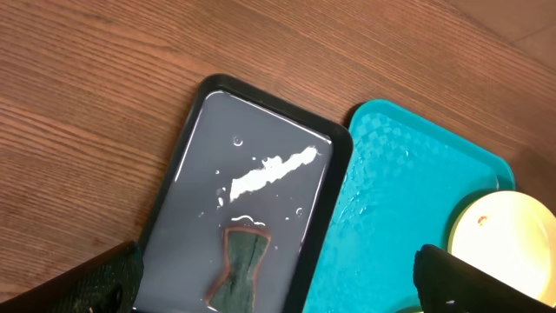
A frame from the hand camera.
The green sponge: how far in front of the fingers, along the direction the hand points? Use centimetres.
Answer: 13.9
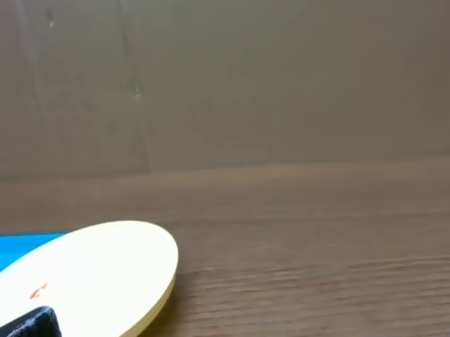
The plate near (x=98, y=274): how far in front of the fingers, along the direction the hand points? Use centimetres.
Answer: 24.7
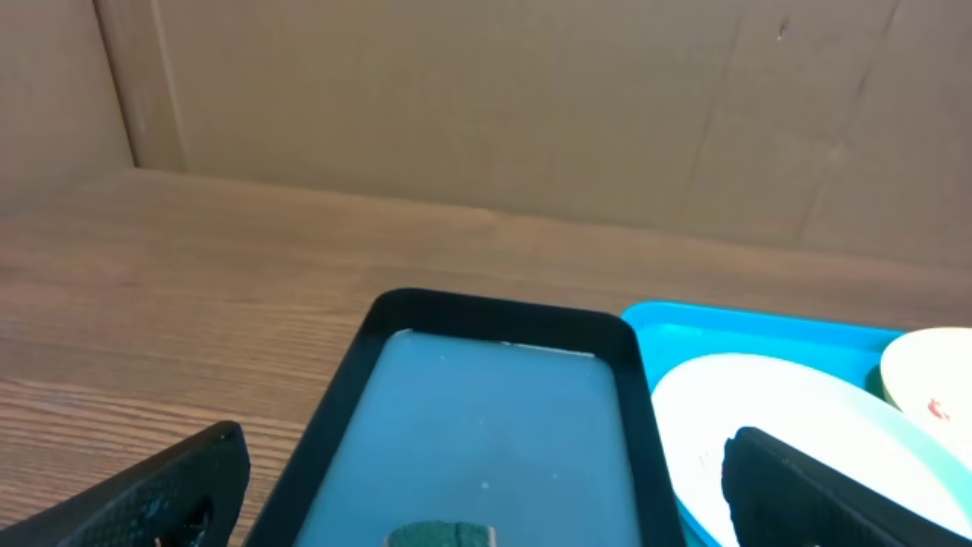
The plate near (x=726, y=392): how far in front of the fingers, along the direction the hand points? Use centimetres.
Answer: 20.0
